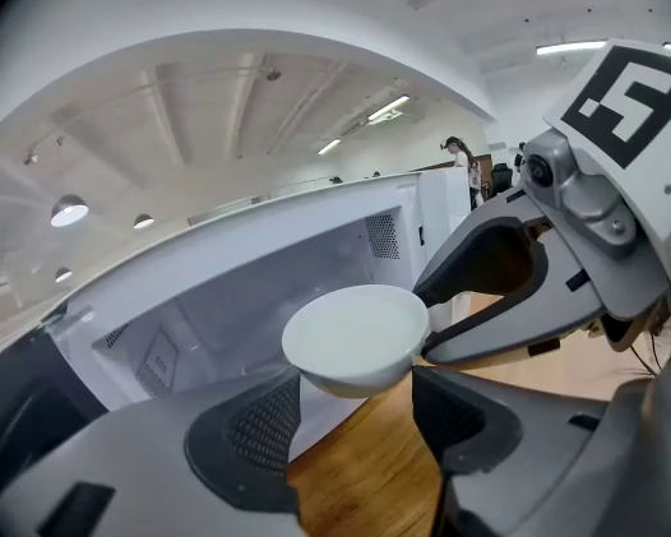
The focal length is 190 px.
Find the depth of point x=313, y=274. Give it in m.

0.442 metres.

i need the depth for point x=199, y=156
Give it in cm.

379.2 centimetres.

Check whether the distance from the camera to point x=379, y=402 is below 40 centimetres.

Yes.

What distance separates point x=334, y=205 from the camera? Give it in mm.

151 millimetres.

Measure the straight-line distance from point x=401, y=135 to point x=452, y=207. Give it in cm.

544.7 centimetres.

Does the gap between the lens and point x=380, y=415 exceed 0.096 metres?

Yes.

